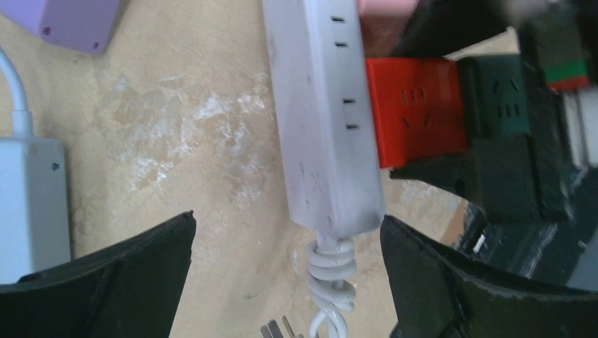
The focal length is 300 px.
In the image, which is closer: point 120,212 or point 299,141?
point 299,141

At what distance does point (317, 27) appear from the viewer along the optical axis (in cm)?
14.4

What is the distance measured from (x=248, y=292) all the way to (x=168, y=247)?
0.169 metres

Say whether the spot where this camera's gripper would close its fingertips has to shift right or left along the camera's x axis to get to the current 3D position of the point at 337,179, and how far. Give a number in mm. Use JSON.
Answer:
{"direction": "right", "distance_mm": 24}

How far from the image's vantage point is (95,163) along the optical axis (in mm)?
239

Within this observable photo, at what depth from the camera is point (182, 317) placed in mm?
263

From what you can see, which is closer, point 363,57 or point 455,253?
point 455,253

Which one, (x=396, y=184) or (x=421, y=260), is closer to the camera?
(x=421, y=260)

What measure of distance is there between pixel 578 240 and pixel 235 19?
39.1 cm

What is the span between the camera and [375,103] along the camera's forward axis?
15.6 centimetres

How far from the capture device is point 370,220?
151 millimetres

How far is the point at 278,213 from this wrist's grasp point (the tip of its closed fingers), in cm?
11.7

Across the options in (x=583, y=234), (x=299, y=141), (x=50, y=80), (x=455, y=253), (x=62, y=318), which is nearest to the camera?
(x=62, y=318)

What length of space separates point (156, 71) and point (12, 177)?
0.386 feet

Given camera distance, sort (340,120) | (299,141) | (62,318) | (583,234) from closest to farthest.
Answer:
(62,318), (340,120), (299,141), (583,234)

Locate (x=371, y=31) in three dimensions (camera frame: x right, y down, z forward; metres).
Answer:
(0.041, -0.084, 0.180)

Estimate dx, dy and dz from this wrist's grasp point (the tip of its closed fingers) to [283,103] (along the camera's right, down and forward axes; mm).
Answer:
(-5, -67, 45)

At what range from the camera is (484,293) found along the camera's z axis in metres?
0.066

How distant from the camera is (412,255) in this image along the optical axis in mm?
106

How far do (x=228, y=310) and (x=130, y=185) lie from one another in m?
0.136

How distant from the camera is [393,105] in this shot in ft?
0.522

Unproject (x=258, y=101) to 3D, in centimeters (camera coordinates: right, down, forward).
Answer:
(-3.7, -5.8, 25.1)

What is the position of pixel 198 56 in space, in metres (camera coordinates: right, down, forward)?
(-0.084, -0.092, 0.241)

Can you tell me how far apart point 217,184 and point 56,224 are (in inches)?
4.60

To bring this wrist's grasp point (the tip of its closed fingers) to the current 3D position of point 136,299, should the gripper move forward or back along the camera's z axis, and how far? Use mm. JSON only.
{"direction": "back", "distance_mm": 54}

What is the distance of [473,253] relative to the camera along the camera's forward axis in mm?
297

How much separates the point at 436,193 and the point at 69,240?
318 mm
